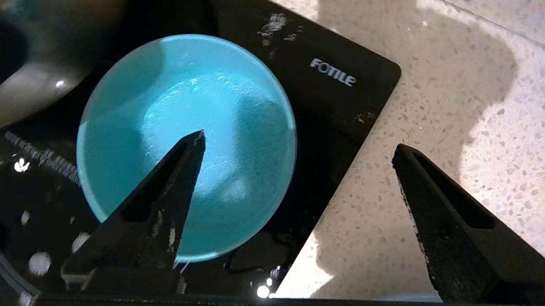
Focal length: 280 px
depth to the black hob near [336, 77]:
18.9cm
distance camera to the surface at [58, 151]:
20.4cm
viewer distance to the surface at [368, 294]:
17.5cm
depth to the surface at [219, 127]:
18.3cm
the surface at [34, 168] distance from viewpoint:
20.4cm
